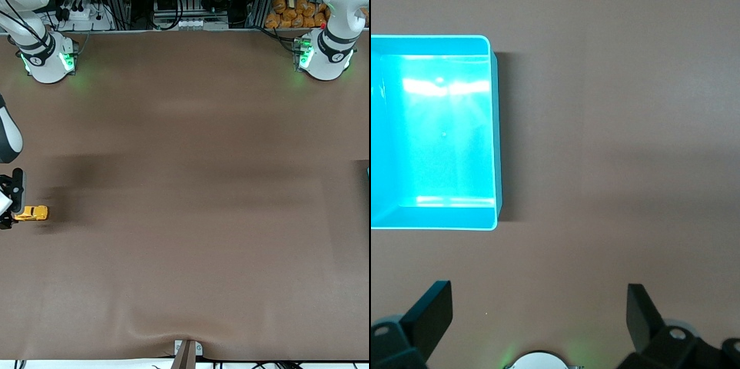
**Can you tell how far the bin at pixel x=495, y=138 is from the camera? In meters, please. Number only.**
0.539

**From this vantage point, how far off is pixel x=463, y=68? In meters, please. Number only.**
0.564

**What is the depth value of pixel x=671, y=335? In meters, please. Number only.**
0.104

